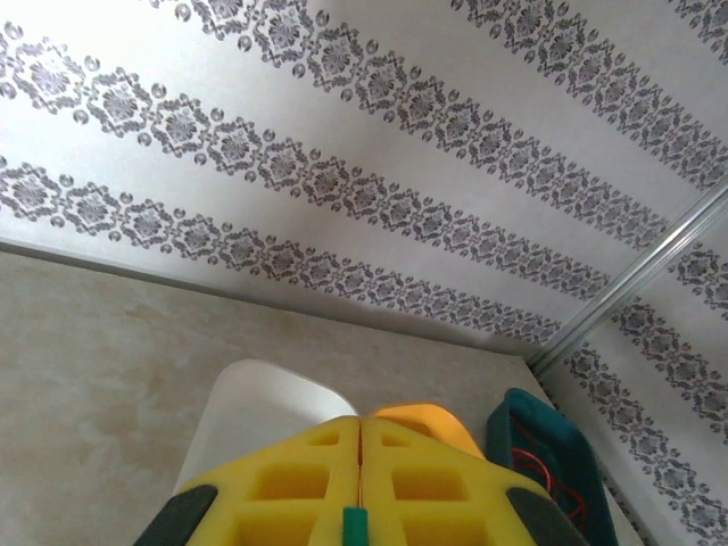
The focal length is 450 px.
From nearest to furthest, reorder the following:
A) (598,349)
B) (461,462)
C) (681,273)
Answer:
1. (461,462)
2. (681,273)
3. (598,349)

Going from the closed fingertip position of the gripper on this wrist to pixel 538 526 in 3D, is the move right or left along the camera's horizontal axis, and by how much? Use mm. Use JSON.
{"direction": "right", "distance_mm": 22}

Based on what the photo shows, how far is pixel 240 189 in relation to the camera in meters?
0.540

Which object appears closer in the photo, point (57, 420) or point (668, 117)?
point (57, 420)

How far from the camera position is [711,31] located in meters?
0.564

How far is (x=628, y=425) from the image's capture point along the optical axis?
804mm

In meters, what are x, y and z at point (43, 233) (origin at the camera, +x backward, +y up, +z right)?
(-0.509, 0.049, -0.359)

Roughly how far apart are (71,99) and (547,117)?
554 mm

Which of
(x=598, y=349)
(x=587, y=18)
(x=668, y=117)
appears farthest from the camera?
(x=598, y=349)

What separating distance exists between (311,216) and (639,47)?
46.5 cm

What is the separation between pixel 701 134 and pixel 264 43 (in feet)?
2.159

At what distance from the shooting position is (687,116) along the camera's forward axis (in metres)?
0.644

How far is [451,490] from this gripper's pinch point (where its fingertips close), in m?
0.025

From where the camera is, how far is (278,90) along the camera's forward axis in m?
0.476

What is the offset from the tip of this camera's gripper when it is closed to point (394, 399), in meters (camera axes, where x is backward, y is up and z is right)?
(-0.545, -0.141, 0.053)

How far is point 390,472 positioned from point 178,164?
1.647 feet

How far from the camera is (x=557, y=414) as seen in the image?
69.6 cm

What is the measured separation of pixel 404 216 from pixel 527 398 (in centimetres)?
34.8

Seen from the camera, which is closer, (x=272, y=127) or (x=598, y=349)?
(x=272, y=127)

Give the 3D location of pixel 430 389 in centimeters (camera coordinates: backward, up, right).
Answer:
(-69.8, -17.6, 11.5)

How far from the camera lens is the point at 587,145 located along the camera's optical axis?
24.88 inches

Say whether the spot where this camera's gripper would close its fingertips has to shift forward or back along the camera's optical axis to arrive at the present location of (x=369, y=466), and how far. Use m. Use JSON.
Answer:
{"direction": "back", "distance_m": 0.023}

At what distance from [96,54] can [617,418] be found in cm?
95.9

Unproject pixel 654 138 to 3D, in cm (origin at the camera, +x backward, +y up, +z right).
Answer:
(-65.5, 20.5, 44.1)

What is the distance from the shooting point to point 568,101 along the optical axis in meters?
0.579

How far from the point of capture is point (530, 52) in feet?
1.714
